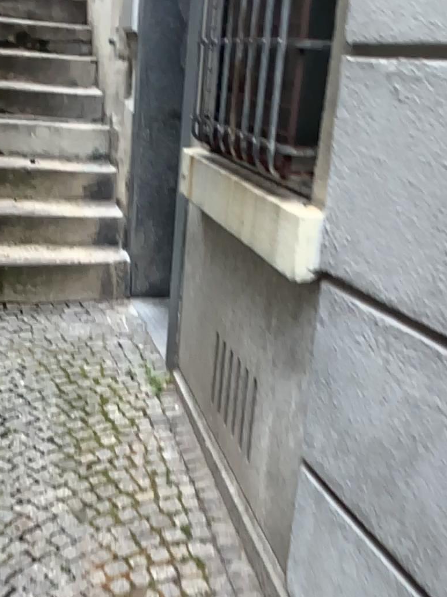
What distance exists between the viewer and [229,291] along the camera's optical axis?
253cm

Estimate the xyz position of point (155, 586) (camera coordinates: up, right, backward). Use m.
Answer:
(-0.67, -0.16, -2.10)

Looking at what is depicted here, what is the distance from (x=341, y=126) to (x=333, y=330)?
375 mm

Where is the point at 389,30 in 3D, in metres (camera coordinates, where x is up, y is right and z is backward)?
(0.44, 0.27, -1.55)

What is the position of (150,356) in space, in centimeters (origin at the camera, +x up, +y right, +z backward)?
(-22, -27, -347)

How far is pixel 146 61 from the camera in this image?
14.0 ft

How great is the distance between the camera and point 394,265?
1536 mm

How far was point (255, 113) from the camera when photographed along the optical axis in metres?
2.17

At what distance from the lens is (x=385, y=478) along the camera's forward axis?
1550 millimetres

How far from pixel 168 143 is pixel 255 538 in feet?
7.58

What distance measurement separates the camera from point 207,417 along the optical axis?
8.87 ft

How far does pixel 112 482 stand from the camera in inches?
101

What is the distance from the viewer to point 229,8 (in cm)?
239

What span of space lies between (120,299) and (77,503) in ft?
6.08

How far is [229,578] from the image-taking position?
2142 millimetres
